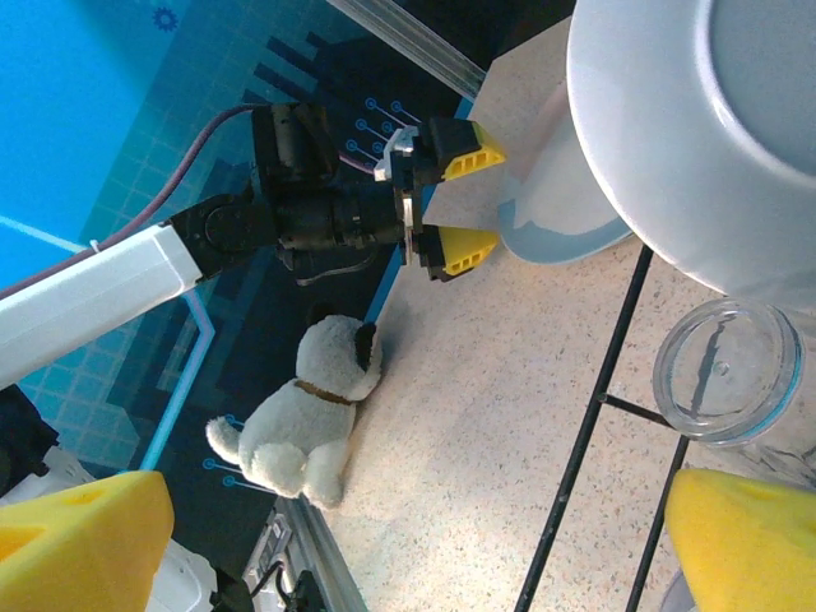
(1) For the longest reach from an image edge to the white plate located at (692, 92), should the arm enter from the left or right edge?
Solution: Left.
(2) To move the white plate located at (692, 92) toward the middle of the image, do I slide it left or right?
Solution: Left.
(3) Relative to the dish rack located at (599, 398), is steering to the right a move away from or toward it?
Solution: Toward.
